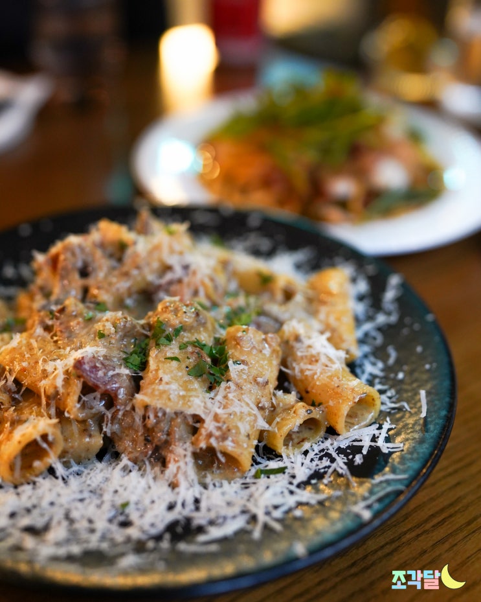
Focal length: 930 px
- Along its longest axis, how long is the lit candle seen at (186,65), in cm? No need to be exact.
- Maybe 7 cm.
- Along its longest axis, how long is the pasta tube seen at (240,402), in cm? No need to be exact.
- Maybe 5 cm.
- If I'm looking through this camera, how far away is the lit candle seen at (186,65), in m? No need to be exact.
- It's roughly 0.76 m from the lens.
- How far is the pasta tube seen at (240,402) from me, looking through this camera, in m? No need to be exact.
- It's roughly 0.32 m from the lens.
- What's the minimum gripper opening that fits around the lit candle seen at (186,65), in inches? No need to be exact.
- About 2 in across.
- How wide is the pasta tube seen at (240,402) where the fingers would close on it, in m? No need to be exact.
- 0.02 m or so.
